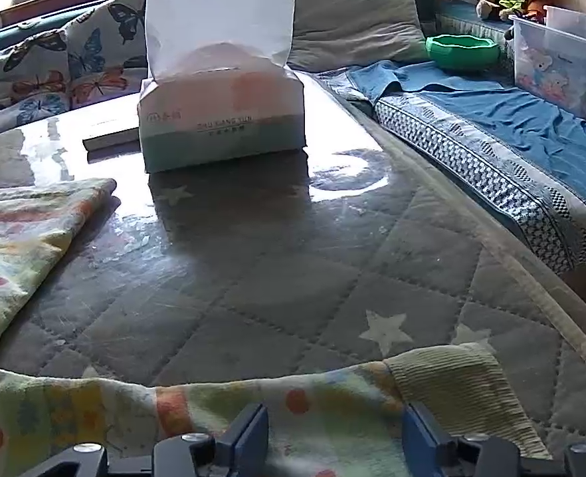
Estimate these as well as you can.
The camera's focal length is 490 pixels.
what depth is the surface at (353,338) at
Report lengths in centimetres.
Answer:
I'd estimate 20.5 centimetres.
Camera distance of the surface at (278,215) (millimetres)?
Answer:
The surface at (278,215) sits about 294 millimetres away.
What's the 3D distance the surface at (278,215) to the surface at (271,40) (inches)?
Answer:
Somewhere around 6.4 inches.
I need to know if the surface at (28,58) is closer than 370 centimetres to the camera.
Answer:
Yes.
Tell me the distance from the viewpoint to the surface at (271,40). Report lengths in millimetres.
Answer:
Approximately 371 millimetres.
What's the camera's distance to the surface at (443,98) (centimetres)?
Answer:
Around 139.3 centimetres.
